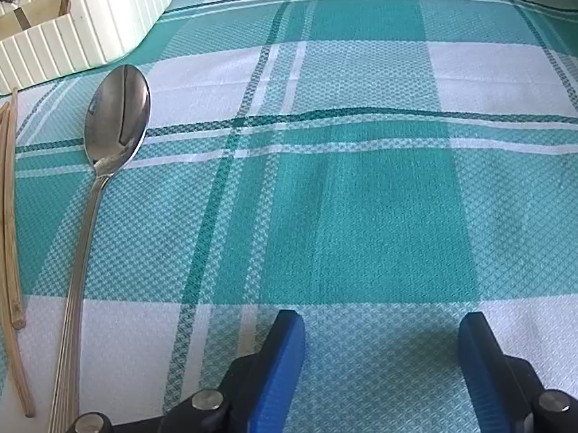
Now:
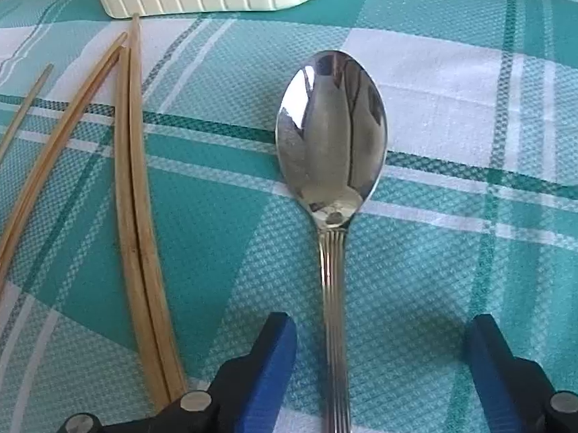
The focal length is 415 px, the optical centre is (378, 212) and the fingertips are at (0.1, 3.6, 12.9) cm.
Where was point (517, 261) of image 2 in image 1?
[249, 169]
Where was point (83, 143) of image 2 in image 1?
out of view
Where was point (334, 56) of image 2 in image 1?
[118, 70]
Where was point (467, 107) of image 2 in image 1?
[227, 87]
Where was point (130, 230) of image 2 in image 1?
out of view
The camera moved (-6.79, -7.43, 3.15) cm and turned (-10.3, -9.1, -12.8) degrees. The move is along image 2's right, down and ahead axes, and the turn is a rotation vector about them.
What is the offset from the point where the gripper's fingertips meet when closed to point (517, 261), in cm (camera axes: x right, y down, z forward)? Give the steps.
In image 1: (249, 169)
Lens distortion: small
Without the rotation = (249, 169) rotated by (10.3, 9.1, 12.8) degrees = (335, 74)
Disparity in y = 74 - 261 = -187 px
Pixels from centre = 74 - 212 = -138 px
Depth = (focal length · move down - pixels from centre · move ahead) / disparity = (415 · (-7.43) - (-138) · 3.15) / (-187) = (-3083.45 - (-434.7)) / (-187) = -2648.75 / (-187) = 14.2 cm
Right of the camera ≈ 4.9 cm
Down from the camera ≈ 1.7 cm
Offset = (right, down, depth) - fingertips = (4.9, 1.7, 14.2) - (0.1, 3.6, 12.9) = (4.8, -1.9, 1.3) cm
If I closed now, would that point be between the fingertips? no
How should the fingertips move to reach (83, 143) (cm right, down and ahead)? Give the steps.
In image 1: out of view, so can't triangulate
Depth by eye ≈ 16.1 cm
Right of the camera ≈ -14.3 cm
Down from the camera ≈ -3.3 cm
Offset = (right, down, depth) - fingertips = (-14.3, -3.3, 16.1) - (0.1, 3.6, 12.9) = (-14.4, -6.9, 3.2) cm
If I closed now, would that point be between the fingertips? no
